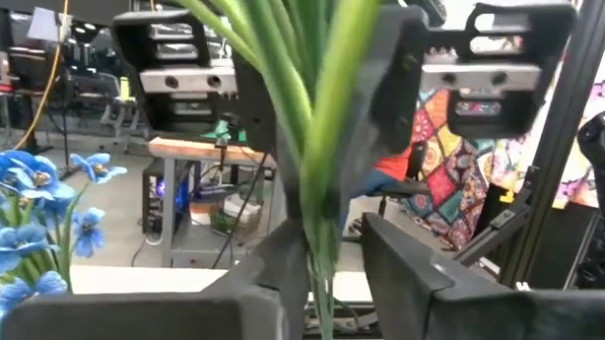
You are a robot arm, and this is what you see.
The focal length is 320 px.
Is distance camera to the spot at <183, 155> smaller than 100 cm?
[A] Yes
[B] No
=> [B]
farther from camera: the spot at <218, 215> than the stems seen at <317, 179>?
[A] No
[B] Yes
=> [B]
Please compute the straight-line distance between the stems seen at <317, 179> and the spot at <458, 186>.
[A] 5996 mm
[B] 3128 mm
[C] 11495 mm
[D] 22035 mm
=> [B]
